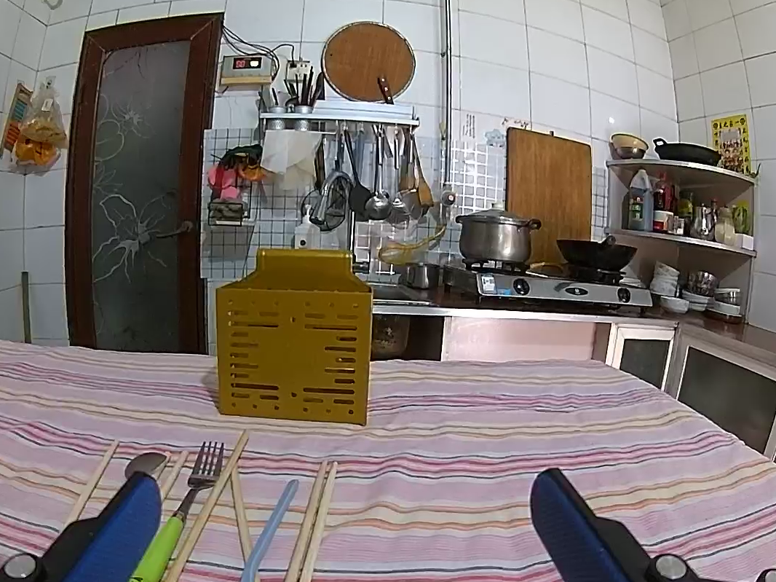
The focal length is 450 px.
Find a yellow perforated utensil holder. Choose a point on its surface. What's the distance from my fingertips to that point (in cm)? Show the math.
Where the fingertips would meet: at (346, 464), depth: about 12.9 cm
Yellow perforated utensil holder: at (290, 324), depth: about 42.3 cm
Ahead = object depth - fingertip depth = 42.3 - 12.9 = 29.4 cm
Right of the fingertips: about -5.0 cm
Down from the fingertips: about -5.2 cm
Distance = sqrt(ahead^2 + right^2 + down^2) = sqrt(29.4^2 + (-5.0)^2 + (-5.2)^2) = 30.3 cm
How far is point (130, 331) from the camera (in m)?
1.765
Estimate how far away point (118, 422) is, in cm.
39.6
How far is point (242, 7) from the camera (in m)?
1.451
